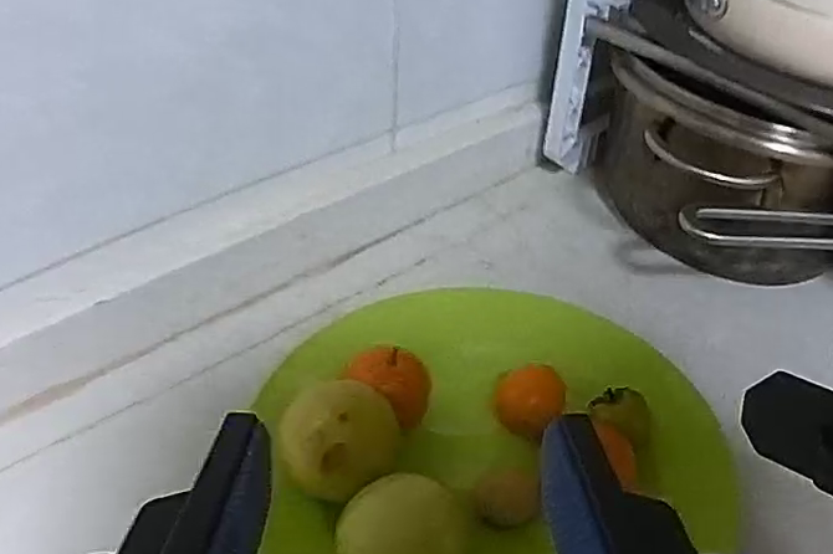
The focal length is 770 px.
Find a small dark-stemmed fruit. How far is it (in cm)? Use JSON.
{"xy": [623, 415], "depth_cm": 32.7}
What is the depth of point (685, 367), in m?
0.396
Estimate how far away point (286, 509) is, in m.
0.297
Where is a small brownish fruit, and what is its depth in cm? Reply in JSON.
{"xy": [505, 496], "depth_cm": 29.9}
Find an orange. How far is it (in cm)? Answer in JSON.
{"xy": [393, 378], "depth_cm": 32.9}
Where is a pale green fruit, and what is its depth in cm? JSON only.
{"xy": [340, 436], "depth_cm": 28.5}
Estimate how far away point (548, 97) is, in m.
0.545
